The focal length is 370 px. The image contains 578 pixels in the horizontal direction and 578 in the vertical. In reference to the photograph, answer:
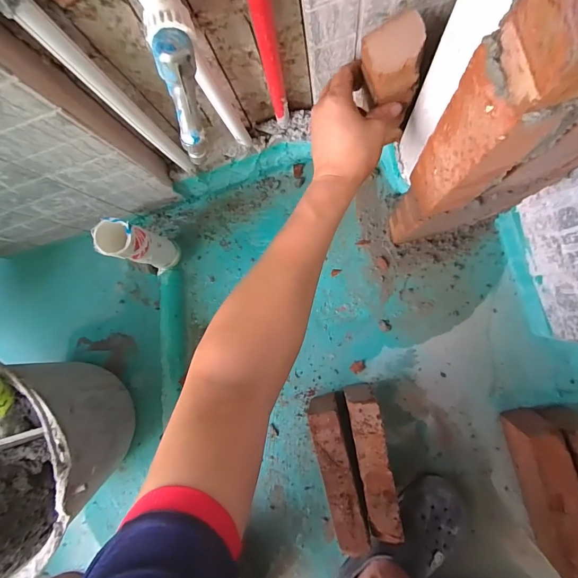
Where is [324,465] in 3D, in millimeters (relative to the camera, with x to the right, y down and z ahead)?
(54, 264, 561)

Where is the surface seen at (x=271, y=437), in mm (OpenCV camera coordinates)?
(-32, 265, 670)

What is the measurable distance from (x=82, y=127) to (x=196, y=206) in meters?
0.310

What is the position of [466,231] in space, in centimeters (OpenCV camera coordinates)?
(30.2, -9.8, 63.7)

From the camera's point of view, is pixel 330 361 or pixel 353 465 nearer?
pixel 353 465

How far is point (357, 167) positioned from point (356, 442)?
39.4 centimetres

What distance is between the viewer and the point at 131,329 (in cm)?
72.2

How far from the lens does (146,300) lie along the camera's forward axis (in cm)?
71.5

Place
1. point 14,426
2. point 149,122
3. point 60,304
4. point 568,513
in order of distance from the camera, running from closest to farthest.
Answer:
point 149,122, point 568,513, point 14,426, point 60,304

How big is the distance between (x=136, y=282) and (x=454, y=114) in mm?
622

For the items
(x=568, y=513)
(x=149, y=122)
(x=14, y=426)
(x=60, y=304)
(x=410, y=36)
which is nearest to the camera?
(x=410, y=36)

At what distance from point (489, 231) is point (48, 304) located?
0.839m

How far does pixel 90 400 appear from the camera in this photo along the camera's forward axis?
572 mm

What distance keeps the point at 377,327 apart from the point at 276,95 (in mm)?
401

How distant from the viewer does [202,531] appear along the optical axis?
21.7cm

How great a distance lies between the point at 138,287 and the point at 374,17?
578 millimetres

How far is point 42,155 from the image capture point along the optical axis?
42.4cm

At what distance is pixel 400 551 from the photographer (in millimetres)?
578

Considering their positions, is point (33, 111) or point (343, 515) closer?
point (33, 111)

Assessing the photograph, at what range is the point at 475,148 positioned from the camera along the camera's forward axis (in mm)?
247

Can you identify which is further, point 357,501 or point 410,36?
point 357,501

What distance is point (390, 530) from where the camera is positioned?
0.545 meters

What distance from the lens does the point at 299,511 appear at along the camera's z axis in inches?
26.11
